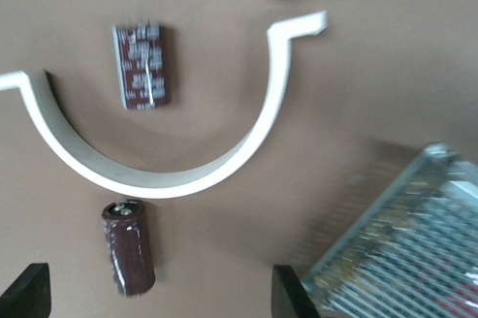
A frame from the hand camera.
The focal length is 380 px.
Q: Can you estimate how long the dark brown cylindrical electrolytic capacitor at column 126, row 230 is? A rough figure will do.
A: Approx. 66 mm.
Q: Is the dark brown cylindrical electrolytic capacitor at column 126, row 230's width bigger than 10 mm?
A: Yes.
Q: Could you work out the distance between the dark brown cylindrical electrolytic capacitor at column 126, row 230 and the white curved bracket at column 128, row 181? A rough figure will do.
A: Approx. 34 mm.
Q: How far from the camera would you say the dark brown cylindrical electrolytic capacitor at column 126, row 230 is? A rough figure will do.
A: Approx. 251 mm.
